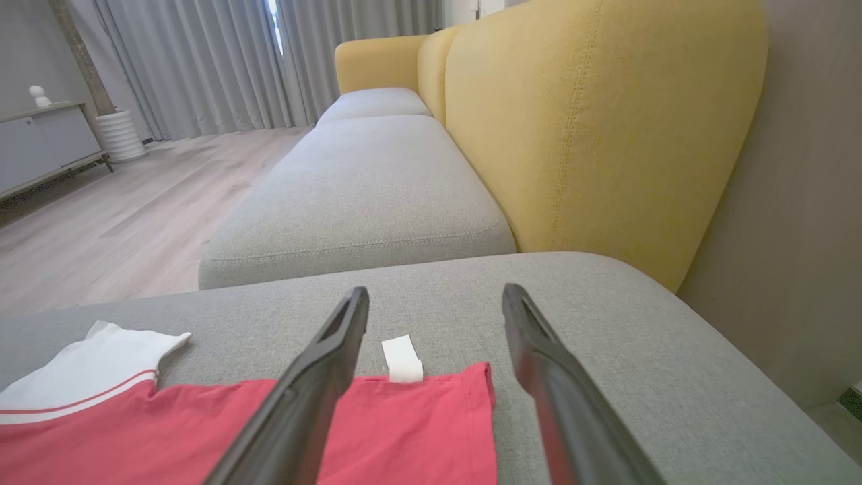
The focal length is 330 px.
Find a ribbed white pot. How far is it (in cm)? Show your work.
Location: (124, 145)
Endpoints: (113, 114), (128, 160)
Span in pixels = √((128 − 113)² + (160 − 114)²) = 48 px
Real span ≈ 34.0 cm
Distance = focal length × real span ÷ span in pixels = 330 × 34.0 ÷ 48 = 233.8 cm
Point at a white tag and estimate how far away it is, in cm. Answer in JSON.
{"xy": [402, 361], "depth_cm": 26.8}
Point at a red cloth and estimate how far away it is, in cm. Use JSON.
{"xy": [411, 436], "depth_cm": 21.5}
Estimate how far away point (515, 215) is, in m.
0.609
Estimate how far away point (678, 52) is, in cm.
38.9
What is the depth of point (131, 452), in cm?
20.8
